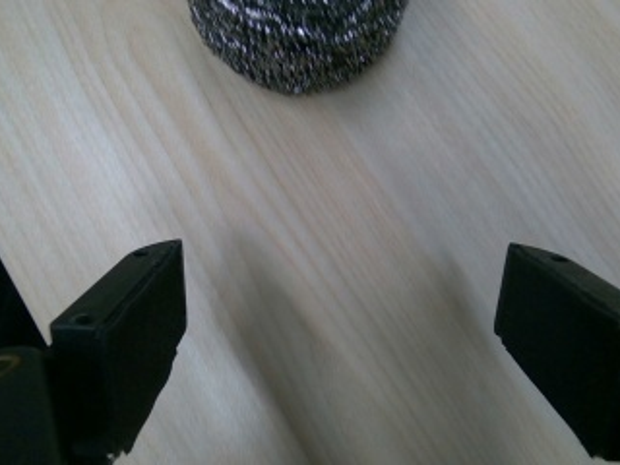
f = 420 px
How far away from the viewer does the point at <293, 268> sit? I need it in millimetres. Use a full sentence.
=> Relative to the camera, the point at <293, 268> sits at a depth of 120 millimetres.
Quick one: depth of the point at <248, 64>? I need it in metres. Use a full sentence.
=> The range from the camera to the point at <248, 64> is 0.111 metres.
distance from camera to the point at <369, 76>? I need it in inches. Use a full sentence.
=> The depth of the point at <369, 76> is 4.9 inches.
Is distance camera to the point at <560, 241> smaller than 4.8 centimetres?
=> no
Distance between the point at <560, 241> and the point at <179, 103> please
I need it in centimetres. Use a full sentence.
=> The real-world distance between the point at <560, 241> and the point at <179, 103> is approximately 11.6 centimetres.
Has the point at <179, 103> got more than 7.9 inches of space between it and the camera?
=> no
